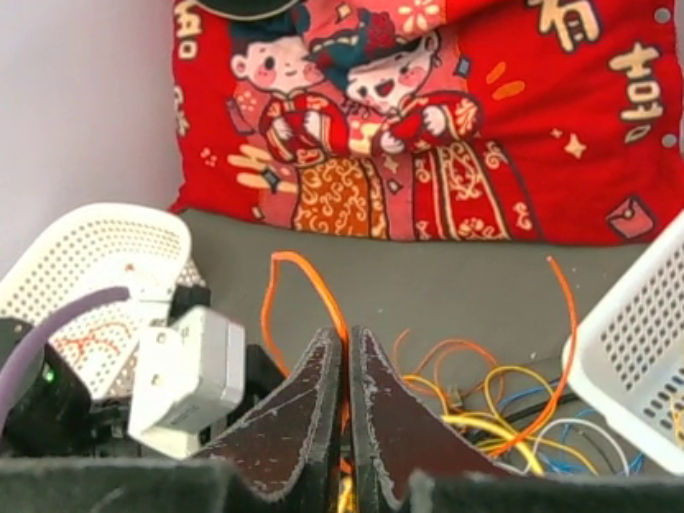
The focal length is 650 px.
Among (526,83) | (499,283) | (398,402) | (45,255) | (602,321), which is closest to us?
(398,402)

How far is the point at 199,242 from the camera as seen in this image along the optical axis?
0.854 meters

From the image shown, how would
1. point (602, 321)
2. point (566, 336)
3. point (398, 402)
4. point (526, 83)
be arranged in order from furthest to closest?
1. point (566, 336)
2. point (526, 83)
3. point (602, 321)
4. point (398, 402)

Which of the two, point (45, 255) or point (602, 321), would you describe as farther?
point (45, 255)

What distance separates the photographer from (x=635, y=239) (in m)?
0.642

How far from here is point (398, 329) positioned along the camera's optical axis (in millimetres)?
677

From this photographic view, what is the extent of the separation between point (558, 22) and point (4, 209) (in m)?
0.660

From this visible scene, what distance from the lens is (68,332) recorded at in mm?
819

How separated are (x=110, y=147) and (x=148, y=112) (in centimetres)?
7.2

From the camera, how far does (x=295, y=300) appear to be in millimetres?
744

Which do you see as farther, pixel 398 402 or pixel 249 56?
pixel 249 56

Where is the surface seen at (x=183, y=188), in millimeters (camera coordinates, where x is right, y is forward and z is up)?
(-222, 910, 96)

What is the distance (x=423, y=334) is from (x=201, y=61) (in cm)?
42.9

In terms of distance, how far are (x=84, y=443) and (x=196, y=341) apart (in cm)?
10.1

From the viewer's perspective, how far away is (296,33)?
2.391ft

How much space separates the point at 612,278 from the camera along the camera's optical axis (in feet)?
2.077

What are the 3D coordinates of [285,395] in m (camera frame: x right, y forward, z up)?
(-0.009, 0.101, -0.022)

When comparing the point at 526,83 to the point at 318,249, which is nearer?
the point at 526,83

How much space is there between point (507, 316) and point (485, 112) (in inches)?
8.05

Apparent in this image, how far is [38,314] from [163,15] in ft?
1.384

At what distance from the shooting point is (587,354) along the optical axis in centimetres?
49.1

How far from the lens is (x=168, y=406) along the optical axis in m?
0.256

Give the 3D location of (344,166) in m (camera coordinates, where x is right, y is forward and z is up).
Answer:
(0.003, 0.746, 0.104)
